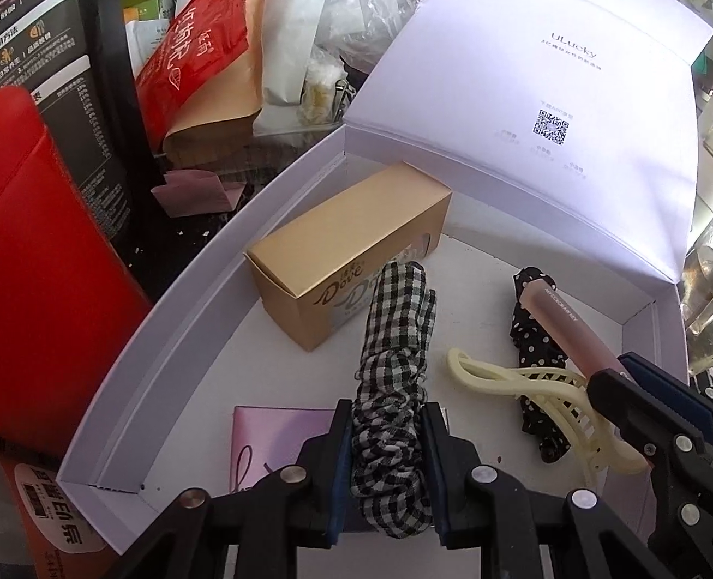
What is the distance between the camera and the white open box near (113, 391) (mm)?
94 mm.
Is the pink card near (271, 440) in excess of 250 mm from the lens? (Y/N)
N.
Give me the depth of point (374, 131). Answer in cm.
17.6 cm.
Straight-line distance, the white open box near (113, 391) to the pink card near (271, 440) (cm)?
6.5 cm.
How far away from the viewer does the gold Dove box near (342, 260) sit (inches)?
5.2 in.
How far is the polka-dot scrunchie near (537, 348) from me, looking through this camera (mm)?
148 mm.
